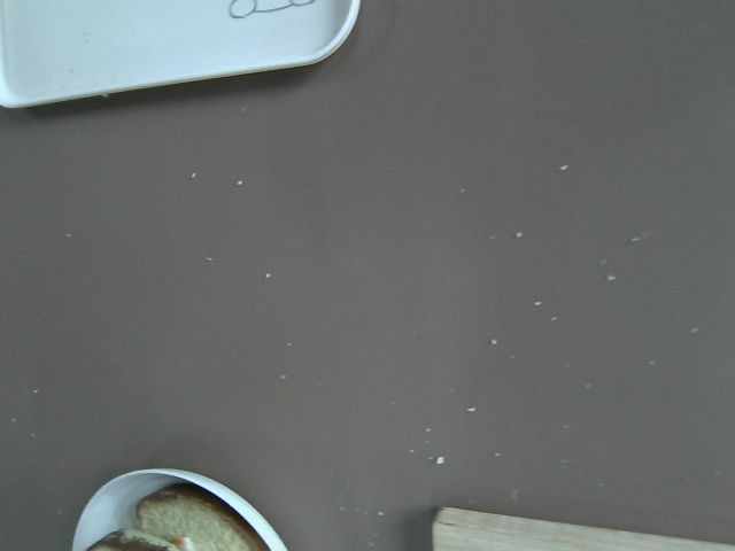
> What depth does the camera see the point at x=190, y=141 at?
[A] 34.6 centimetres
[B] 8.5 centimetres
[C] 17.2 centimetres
A
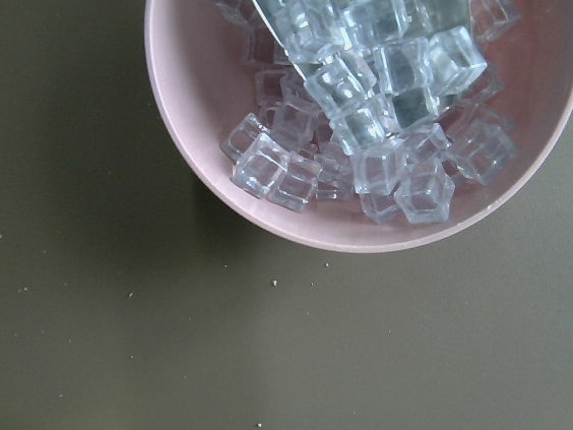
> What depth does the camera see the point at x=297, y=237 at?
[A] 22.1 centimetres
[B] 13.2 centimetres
A
